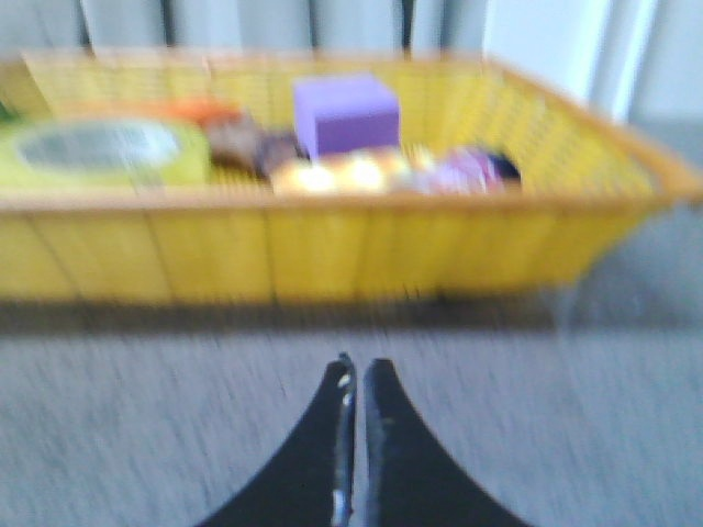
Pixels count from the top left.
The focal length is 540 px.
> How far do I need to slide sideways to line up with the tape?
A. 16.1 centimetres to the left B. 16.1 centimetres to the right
A
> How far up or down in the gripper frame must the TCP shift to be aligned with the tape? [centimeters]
1.3 centimetres up
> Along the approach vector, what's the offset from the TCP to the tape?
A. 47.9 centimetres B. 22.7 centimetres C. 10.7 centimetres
B
